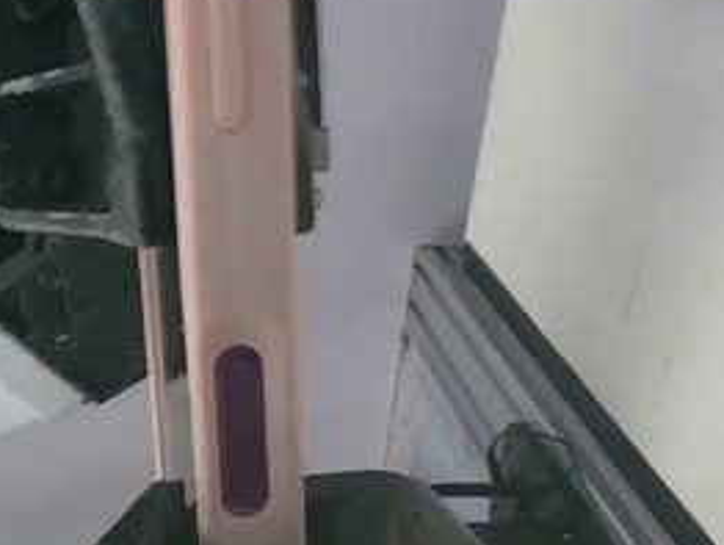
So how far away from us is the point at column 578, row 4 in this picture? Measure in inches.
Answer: 21.9 in
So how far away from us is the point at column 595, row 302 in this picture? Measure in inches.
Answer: 20.8 in
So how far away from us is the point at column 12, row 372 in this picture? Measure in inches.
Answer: 13.1 in
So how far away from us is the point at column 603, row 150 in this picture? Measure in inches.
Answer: 20.7 in
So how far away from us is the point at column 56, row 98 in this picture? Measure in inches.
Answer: 7.5 in
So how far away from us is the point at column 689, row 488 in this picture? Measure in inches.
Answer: 17.5 in
